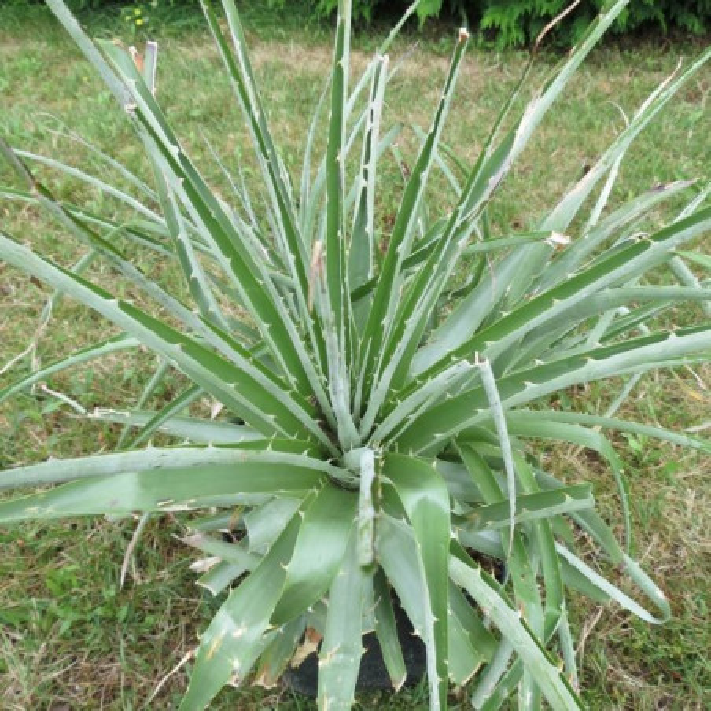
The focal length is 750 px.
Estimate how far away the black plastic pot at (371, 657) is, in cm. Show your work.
Endpoints: (292, 690), (409, 620)
Real span ≈ 21.9 cm
Span in the image = √((409 − 292)² + (690 − 620)²) = 136 px
Distance from the camera = focal length × real span ÷ span in the image = 750 × 21.9 ÷ 136 = 120.8 cm
